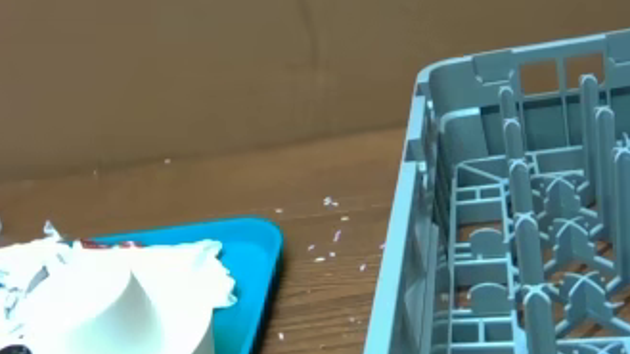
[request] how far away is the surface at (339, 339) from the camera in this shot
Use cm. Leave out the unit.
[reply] 38.1
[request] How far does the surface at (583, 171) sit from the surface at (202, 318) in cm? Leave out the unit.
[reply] 28.9
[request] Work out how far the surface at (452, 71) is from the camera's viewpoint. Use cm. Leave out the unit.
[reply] 46.3
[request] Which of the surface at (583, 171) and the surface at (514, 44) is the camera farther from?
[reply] surface at (514, 44)
